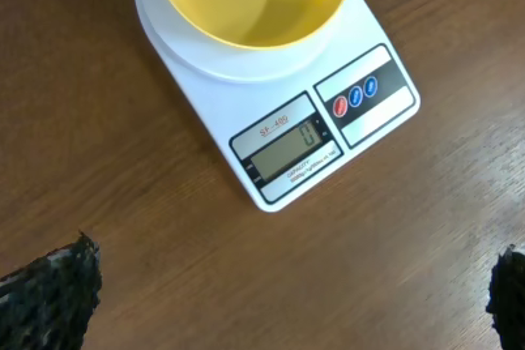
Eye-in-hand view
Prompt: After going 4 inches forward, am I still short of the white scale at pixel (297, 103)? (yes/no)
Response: yes

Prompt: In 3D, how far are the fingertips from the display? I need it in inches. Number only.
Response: 8

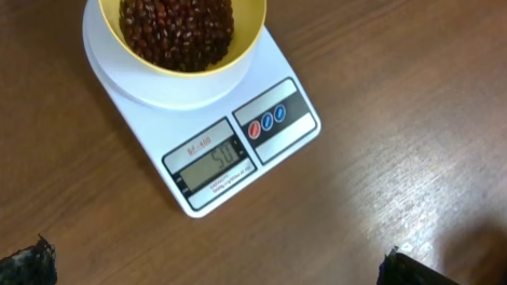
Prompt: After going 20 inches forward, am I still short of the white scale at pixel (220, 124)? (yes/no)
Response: no

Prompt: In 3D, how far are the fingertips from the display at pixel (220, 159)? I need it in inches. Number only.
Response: 8

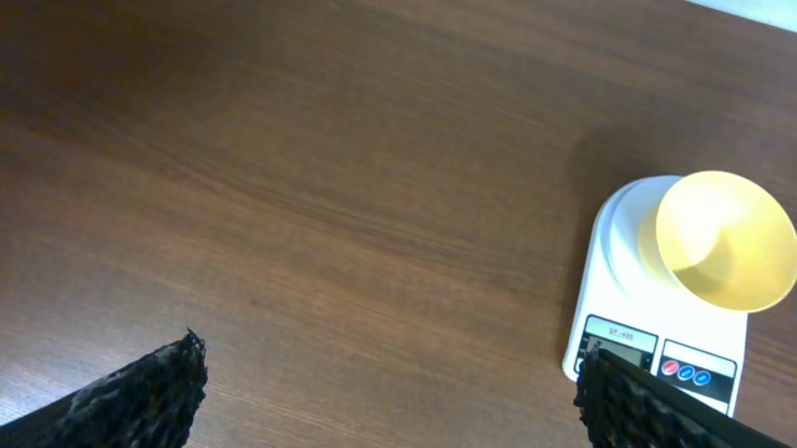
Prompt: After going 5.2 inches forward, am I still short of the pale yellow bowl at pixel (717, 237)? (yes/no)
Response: yes

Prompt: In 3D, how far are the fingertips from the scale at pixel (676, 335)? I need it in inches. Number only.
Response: 15

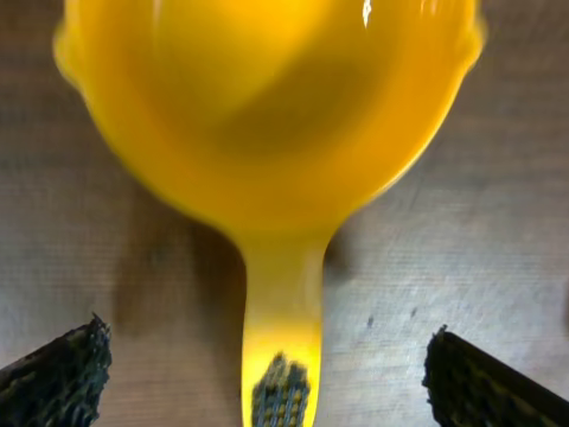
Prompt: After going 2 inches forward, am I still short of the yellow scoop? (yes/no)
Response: no

